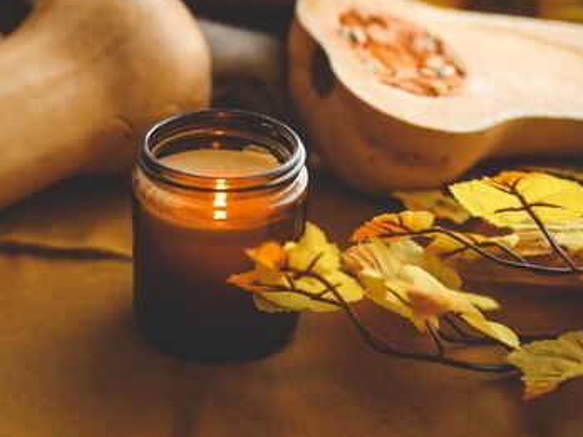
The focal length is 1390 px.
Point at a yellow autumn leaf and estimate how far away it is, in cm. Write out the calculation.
Pixel: (419, 287)
Opposite edges: (347, 250), (516, 337)
Size in pixels = √((516 − 347)² + (337 − 250)²) = 190 px
True size ≈ 7.7 cm
Depth = focal length × true size ÷ size in pixels = 1390 × 7.7 ÷ 190 = 56.3 cm
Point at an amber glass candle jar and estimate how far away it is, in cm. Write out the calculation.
Pixel: (213, 228)
Opposite edges: (196, 359), (230, 111)
Size in pixels = √((230 − 196)² + (359 − 111)²) = 250 px
True size ≈ 10.7 cm
Depth = focal length × true size ÷ size in pixels = 1390 × 10.7 ÷ 250 = 59.5 cm
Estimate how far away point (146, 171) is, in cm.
59.1
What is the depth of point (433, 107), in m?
0.668
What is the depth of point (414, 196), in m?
0.672
